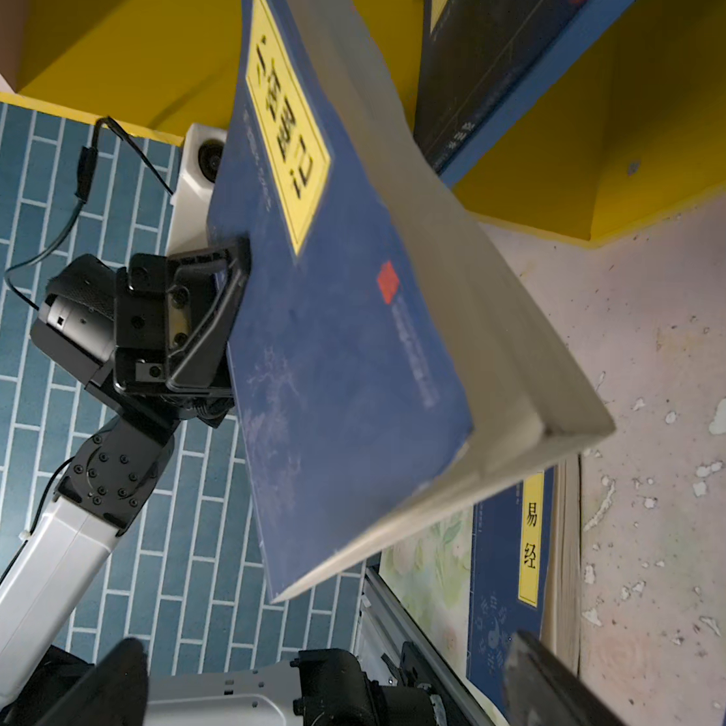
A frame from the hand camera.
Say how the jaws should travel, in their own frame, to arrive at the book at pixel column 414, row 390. 1.9 cm to the right, then 5.3 cm up, then 1.1 cm forward
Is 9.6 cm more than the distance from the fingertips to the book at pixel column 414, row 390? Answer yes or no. Yes
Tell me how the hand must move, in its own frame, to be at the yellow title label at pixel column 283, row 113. 0.9 cm to the left, then 10.2 cm up, then 10.2 cm forward
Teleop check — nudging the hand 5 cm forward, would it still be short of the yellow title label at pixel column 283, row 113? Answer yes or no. Yes
